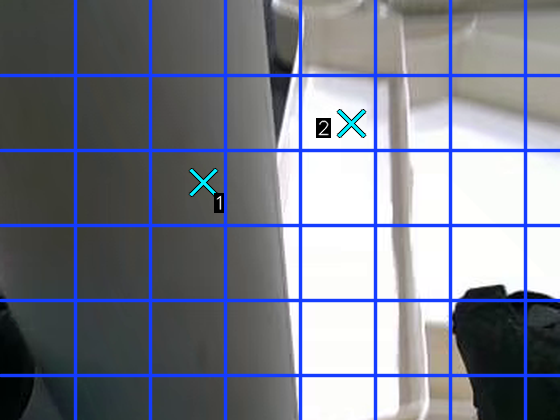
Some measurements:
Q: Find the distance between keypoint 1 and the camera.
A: 6.7 cm.
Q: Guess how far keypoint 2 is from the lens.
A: 29.2 cm.
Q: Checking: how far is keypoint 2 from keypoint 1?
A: 23.0 cm.
